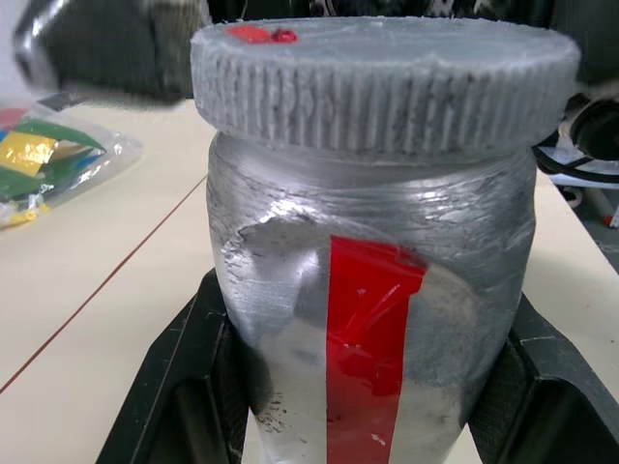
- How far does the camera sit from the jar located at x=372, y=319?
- 5 cm
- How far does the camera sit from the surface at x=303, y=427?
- 7 cm
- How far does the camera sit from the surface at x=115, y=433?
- 5 cm
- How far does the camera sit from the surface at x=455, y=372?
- 6 cm
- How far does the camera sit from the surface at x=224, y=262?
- 6 cm
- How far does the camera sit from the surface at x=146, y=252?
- 31 cm
